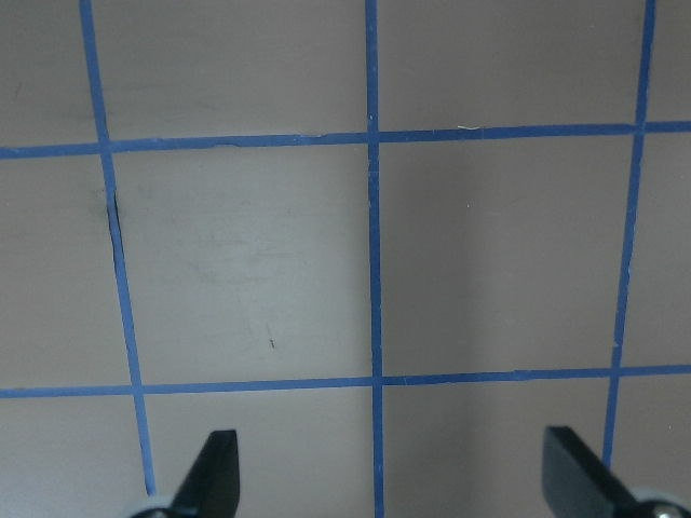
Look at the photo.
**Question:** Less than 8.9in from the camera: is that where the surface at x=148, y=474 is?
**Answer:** No.

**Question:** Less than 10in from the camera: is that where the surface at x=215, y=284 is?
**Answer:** No.

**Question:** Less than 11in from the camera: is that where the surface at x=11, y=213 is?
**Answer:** No.

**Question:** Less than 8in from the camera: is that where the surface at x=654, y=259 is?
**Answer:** No.

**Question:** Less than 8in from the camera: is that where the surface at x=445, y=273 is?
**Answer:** No.

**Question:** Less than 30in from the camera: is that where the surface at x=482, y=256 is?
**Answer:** Yes.

